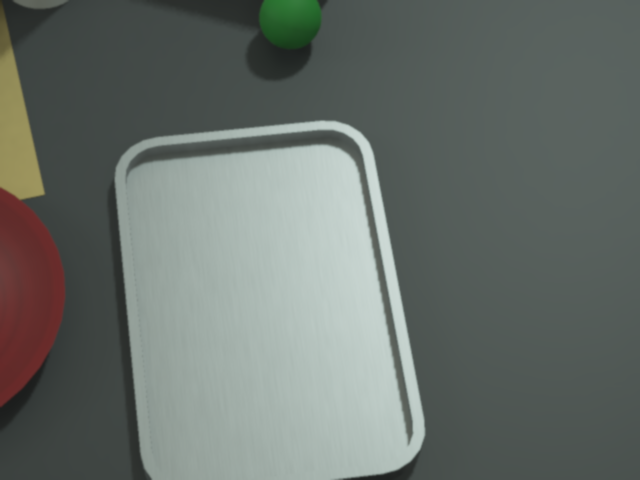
Say how far the tray at (265, 308) is from the ball at (290, 22). [millimeters] -> The distance is about 206 mm.
Could you tell me how far apart the spot at (203, 255) and the spot at (16, 247) really are in millimeters? -> ~118 mm
depth of the tray at (265, 308)
[millimeters] -> Its depth is about 1074 mm.
